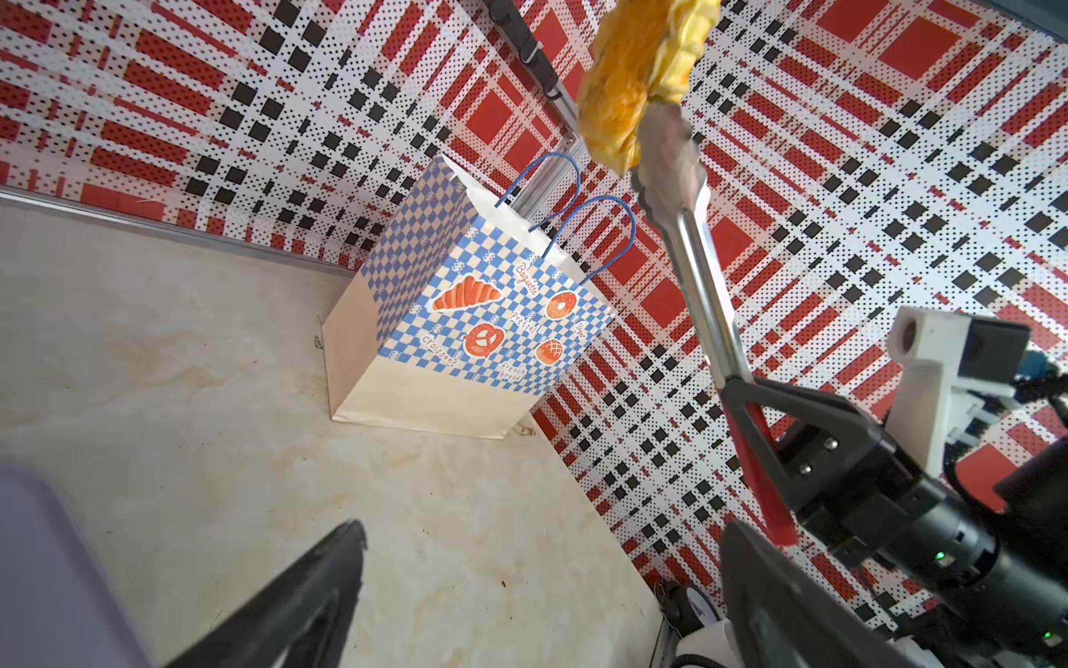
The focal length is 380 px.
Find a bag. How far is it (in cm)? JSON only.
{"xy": [469, 312], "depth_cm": 41.6}
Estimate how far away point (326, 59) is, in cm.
46.1
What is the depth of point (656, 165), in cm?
23.8
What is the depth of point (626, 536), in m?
0.728
